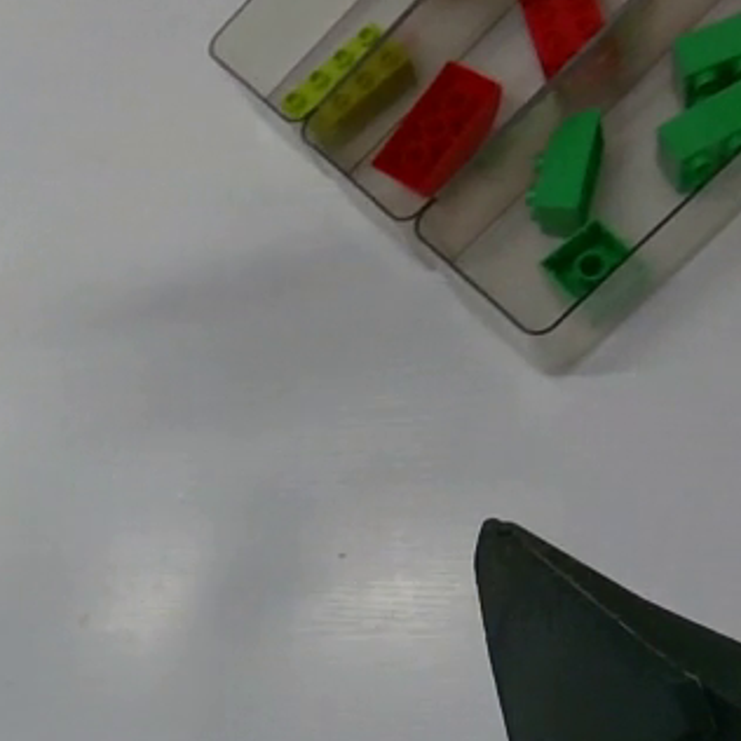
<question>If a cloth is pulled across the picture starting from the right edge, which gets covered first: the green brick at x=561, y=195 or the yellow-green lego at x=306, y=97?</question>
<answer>the green brick</answer>
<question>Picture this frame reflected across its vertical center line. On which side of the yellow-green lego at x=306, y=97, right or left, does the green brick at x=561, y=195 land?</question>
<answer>left</answer>
